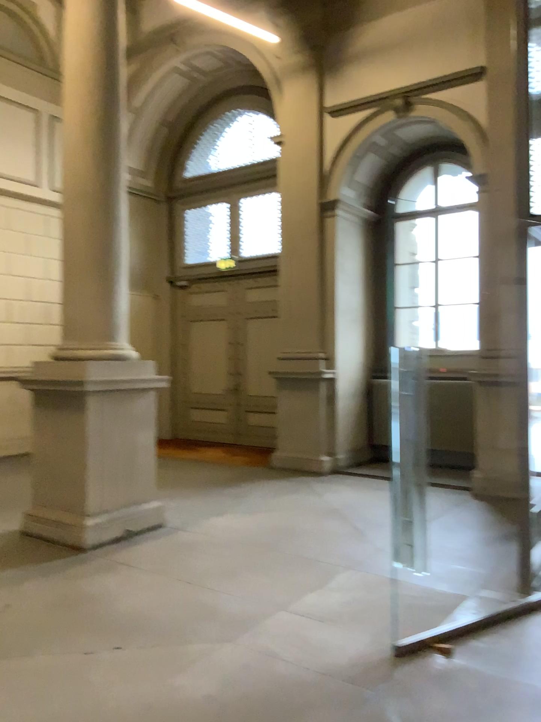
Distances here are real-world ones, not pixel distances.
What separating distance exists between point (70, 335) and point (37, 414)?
0.72 metres

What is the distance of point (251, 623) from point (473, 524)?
2.45 meters

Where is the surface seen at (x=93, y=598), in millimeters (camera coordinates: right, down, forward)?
(-1086, 1452, 3678)

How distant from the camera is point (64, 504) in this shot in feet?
15.7

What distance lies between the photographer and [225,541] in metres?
4.70

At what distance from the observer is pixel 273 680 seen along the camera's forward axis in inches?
109

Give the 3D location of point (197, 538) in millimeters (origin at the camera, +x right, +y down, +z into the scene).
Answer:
(-588, 1420, 4781)

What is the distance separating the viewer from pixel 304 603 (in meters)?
3.58

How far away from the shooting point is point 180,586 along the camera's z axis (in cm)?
384

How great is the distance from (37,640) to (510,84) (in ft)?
13.8

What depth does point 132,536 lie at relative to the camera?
487 cm

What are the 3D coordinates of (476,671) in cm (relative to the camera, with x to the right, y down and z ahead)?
(96, 146, 284)

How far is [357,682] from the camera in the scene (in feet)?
9.00

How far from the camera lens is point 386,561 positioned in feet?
14.3

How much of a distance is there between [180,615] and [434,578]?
5.44ft

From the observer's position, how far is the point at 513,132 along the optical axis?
3.75m
